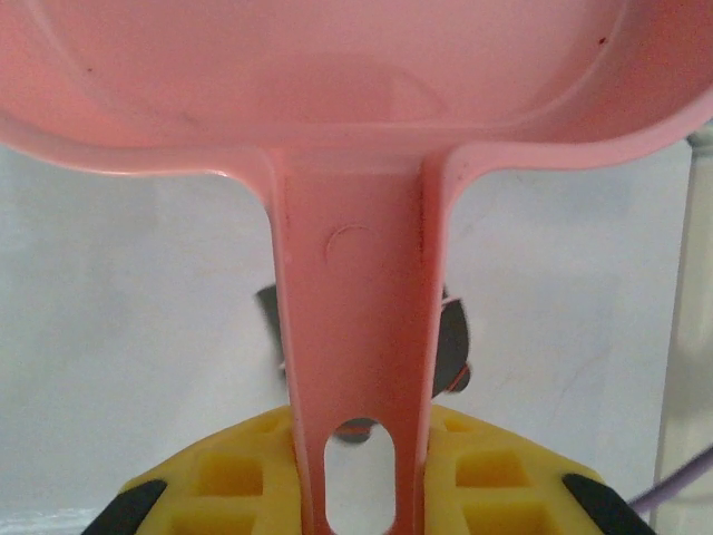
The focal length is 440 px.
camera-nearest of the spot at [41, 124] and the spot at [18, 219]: the spot at [41, 124]
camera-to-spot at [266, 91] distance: 3.5 in
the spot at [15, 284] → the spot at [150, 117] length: 7.7 in
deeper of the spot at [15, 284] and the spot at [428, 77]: the spot at [15, 284]
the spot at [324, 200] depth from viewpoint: 2.6 in
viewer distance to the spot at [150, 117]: 3.4 in
